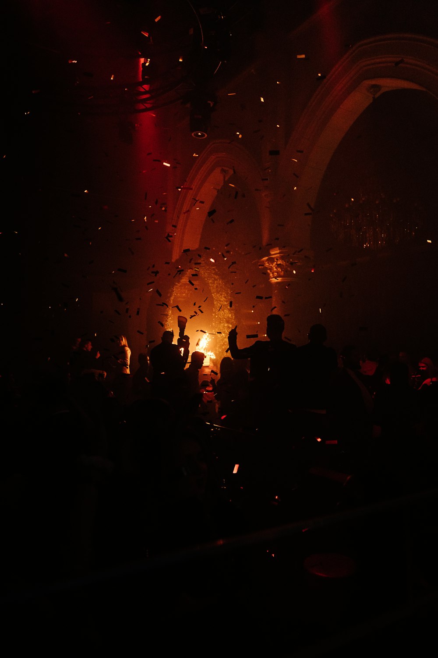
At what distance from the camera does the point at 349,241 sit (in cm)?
910

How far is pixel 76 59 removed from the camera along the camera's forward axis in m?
10.1

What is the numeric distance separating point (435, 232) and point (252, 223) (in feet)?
17.3

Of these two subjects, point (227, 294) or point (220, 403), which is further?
point (227, 294)

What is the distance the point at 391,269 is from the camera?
8.90 metres

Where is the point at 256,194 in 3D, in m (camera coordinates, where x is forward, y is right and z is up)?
(8.79, 0.67, 2.37)

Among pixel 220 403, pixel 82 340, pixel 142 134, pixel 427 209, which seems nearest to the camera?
pixel 220 403

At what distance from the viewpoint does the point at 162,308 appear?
1247cm

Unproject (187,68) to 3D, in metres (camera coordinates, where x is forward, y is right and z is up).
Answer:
(6.75, -0.43, 3.52)

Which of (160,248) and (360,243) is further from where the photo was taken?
(160,248)

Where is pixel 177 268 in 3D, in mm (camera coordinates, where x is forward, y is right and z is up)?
(11312, -939, 1376)

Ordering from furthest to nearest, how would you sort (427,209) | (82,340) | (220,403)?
(82,340) > (427,209) > (220,403)

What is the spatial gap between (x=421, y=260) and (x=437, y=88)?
3288mm

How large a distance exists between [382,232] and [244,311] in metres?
3.66

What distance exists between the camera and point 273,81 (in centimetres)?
877

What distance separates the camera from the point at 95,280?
12.1 metres

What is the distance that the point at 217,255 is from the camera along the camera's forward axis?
41.4 feet

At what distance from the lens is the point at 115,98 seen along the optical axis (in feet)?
25.9

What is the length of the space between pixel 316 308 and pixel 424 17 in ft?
14.9

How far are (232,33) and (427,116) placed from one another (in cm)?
439

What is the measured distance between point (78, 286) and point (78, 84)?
464cm

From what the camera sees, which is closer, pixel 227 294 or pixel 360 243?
pixel 360 243

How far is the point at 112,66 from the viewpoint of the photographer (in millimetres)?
10602
